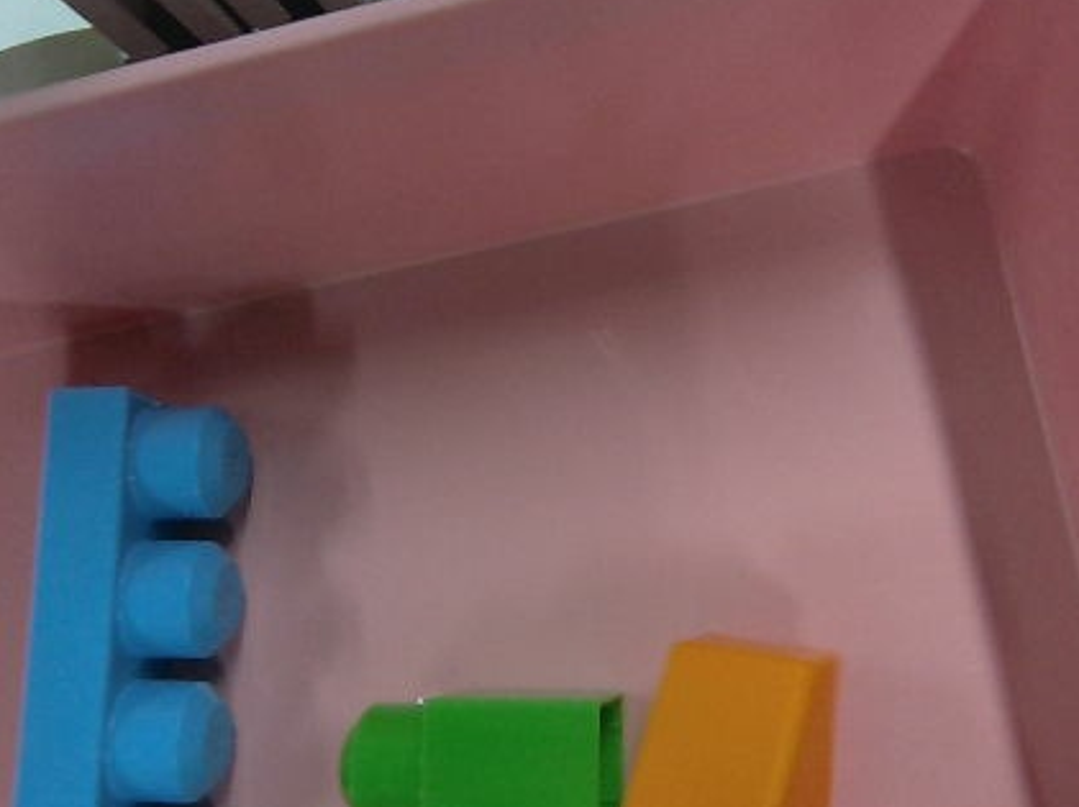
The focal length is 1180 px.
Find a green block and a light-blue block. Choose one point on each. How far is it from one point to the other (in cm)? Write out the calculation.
Green block: at (513, 805), depth ≈ 24.2 cm
Light-blue block: at (121, 741), depth ≈ 26.1 cm
Offset in the image plane ≈ 8.8 cm
Depth offset = 26.1 - 24.2 = 1.9 cm
Distance = √(offset in the image plane² + depth offset²) = √(8.8² + 1.9²) = 9.0 cm
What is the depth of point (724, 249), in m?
0.290
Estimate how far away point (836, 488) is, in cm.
27.5
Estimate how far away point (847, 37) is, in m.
0.232
